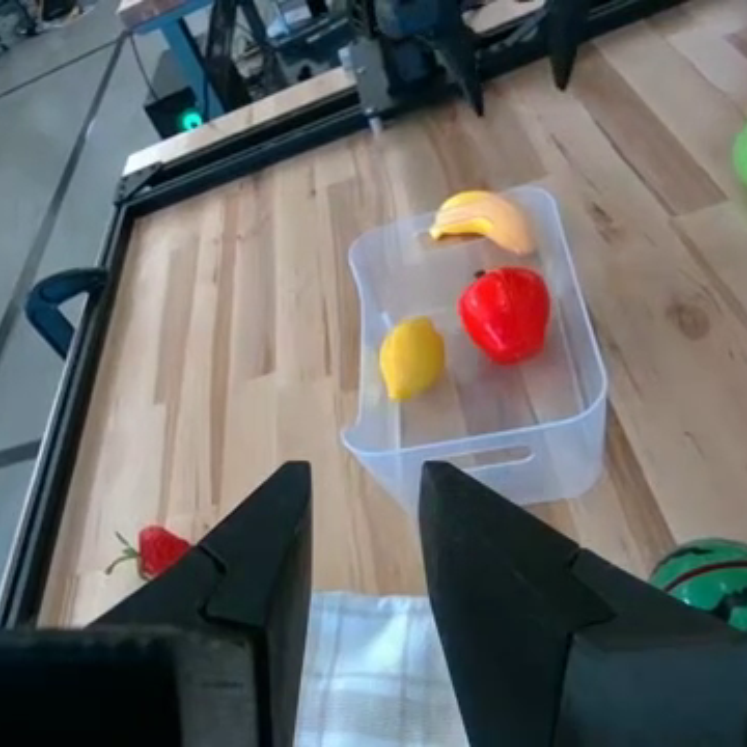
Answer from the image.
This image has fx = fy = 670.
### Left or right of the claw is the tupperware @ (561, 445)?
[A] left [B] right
[B] right

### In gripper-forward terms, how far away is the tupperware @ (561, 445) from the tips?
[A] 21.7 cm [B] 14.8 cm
[A] 21.7 cm

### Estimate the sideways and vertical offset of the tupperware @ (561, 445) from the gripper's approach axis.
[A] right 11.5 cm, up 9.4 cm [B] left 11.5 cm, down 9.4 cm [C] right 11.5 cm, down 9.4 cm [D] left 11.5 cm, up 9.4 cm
[C] right 11.5 cm, down 9.4 cm

